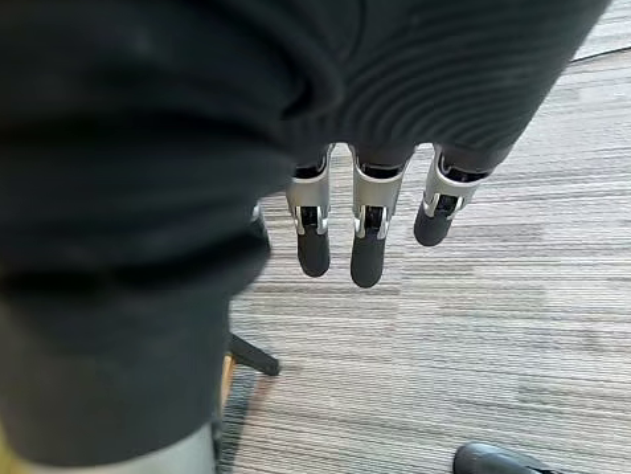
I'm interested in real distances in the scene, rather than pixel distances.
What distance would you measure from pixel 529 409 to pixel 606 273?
0.217m

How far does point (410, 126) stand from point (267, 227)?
2.346 feet

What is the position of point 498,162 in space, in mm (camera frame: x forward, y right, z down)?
(107, 49, -20)

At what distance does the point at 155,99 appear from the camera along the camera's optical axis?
0.044 meters

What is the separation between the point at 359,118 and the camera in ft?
0.232

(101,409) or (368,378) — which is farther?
(368,378)

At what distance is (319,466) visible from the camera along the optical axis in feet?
1.741

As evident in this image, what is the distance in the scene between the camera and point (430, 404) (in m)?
0.519

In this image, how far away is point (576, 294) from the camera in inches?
20.61

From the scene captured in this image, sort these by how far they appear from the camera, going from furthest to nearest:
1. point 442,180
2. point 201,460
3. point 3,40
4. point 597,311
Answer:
point 597,311
point 442,180
point 201,460
point 3,40

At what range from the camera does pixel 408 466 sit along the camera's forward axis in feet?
1.612

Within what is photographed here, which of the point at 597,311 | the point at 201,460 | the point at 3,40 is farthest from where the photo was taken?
the point at 597,311

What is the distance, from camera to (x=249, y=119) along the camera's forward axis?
0.052m

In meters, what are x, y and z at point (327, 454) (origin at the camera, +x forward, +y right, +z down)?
(0.535, 0.016, 0.309)

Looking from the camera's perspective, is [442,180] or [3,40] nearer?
[3,40]

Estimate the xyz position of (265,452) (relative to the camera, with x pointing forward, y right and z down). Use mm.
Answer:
(567, -75, 321)

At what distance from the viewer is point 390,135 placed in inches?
2.97

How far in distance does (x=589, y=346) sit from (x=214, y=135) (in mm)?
591

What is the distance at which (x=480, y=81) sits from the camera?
0.066 meters

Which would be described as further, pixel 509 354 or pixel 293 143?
pixel 509 354

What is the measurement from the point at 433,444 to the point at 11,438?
54.3cm

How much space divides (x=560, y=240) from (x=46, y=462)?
2.136ft
